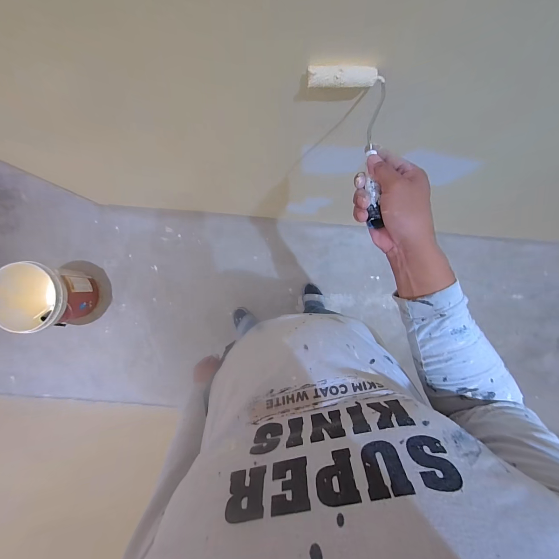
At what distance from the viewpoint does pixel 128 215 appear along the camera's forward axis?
138.9 cm

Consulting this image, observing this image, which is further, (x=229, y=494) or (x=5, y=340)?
(x=5, y=340)

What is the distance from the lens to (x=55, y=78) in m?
1.061

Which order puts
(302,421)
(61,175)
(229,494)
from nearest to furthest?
1. (229,494)
2. (302,421)
3. (61,175)

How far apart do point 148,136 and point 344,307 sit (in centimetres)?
137.9

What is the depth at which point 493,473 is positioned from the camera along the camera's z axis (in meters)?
0.182

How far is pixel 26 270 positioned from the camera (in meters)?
1.048

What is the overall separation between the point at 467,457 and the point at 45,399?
5.812 feet

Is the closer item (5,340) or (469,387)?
(469,387)

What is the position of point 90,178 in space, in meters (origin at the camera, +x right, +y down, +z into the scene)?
(-0.934, -0.499, 1.285)

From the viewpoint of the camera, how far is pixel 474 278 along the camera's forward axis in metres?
1.471

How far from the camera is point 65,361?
1.376 m

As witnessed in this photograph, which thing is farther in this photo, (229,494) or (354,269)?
(354,269)

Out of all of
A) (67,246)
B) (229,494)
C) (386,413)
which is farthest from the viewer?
(67,246)

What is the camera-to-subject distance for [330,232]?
137.7cm

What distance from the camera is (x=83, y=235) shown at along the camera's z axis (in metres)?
1.341

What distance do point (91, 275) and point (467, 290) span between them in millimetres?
2117

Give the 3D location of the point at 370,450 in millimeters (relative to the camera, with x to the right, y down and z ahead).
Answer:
(72, 135, 205)

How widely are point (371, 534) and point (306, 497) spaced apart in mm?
46

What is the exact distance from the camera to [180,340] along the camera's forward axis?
1453mm

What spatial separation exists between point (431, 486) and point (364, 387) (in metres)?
0.100

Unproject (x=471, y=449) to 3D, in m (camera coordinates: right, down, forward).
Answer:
(0.147, 0.131, 0.200)

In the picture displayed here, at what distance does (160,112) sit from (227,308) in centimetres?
108.6
